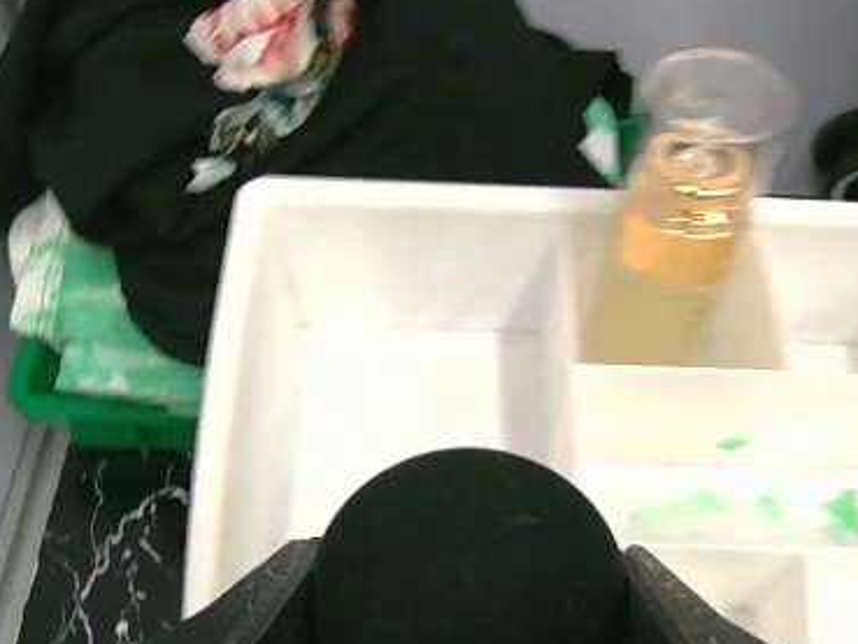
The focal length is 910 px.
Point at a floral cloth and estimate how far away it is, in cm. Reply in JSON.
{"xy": [270, 43], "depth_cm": 34.9}
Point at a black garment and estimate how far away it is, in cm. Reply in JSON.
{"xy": [94, 108], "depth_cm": 38.4}
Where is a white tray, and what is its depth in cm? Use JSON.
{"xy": [849, 480], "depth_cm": 30.0}
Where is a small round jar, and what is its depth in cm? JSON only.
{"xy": [466, 582], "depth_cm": 12.5}
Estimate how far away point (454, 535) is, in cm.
12.9
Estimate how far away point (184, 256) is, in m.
0.388
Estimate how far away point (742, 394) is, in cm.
26.4
